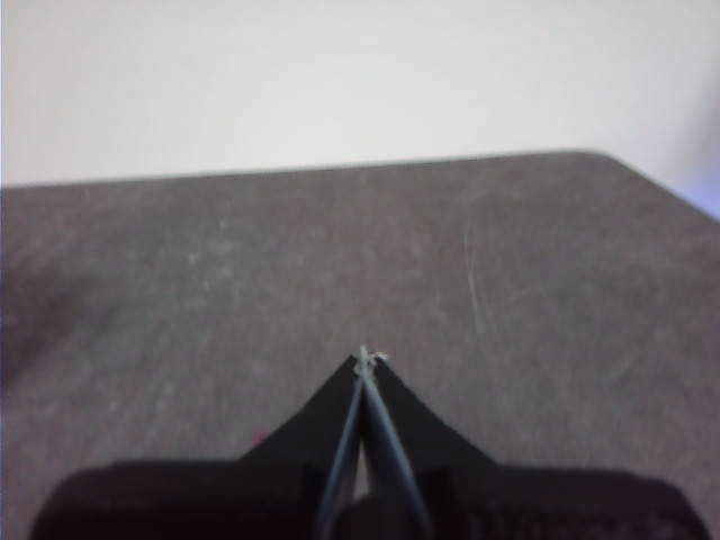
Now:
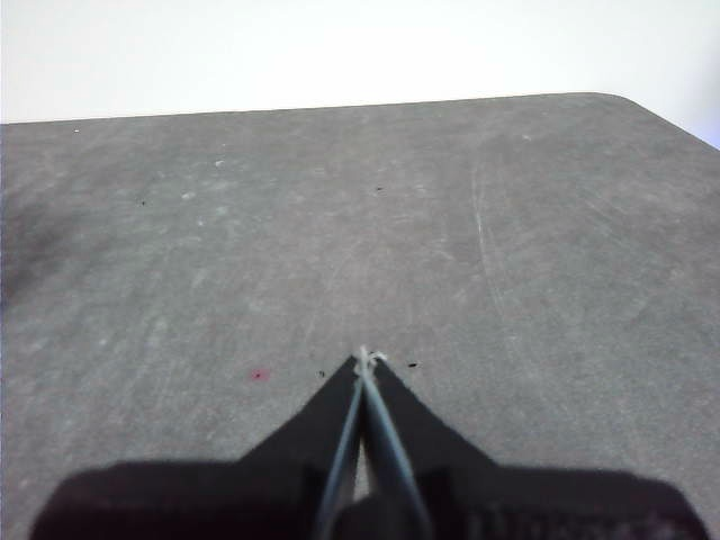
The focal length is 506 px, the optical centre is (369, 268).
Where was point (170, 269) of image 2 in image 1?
[177, 332]
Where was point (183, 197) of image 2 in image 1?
[190, 259]
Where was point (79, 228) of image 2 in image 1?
[89, 292]
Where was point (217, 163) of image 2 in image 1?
[222, 225]
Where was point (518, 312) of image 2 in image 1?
[509, 372]
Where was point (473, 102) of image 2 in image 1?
[464, 162]
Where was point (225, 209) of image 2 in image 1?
[230, 271]
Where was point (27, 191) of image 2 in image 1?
[39, 254]
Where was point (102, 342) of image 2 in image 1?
[112, 406]
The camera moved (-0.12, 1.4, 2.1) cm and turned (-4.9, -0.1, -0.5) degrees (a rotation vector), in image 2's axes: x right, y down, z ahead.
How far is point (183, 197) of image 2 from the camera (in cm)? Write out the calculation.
In image 1: (190, 259)
Lens distortion: small
Without the rotation = (190, 259) rotated by (4.9, 0.1, 0.5) degrees = (190, 214)
Disparity in y = 214 - 197 = 17 px
Pixels from centre = 214 - 268 = -54 px
Depth = (focal length * move down - pixels from centre * move ahead) / disparity = (506 * 1.4 - (-54) * 2.1) / 17 = (708.4 - (-113.4)) / 17 = 821.8 / 17 = 48.3 cm
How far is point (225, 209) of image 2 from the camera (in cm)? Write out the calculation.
In image 1: (230, 271)
Lens distortion: small
Without the rotation = (230, 271) rotated by (4.9, 0.1, 0.5) degrees = (231, 226)
Disparity in y = 226 - 209 = 17 px
Pixels from centre = 226 - 268 = -42 px
Depth = (focal length * move down - pixels from centre * move ahead) / disparity = (506 * 1.4 - (-42) * 2.1) / 17 = (708.4 - (-88.2)) / 17 = 796.6 / 17 = 46.9 cm
